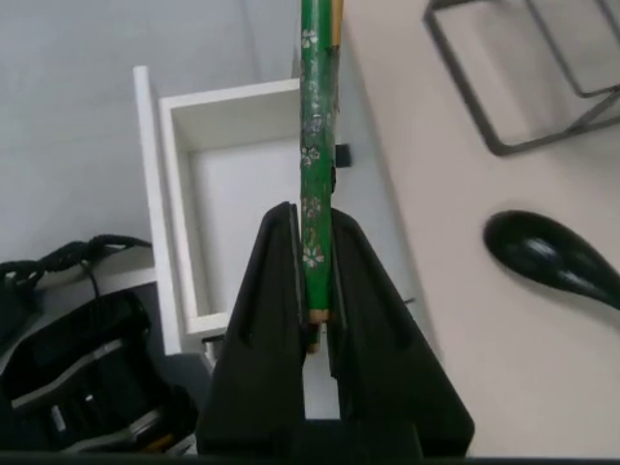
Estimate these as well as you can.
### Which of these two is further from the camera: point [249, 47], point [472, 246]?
Point [249, 47].

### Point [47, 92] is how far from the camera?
1132 millimetres.

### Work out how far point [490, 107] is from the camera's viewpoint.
287 millimetres.

